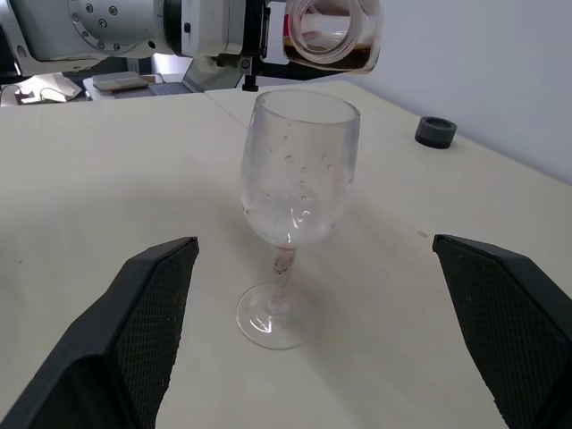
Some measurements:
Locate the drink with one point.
(335, 59)
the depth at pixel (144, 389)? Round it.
7 cm
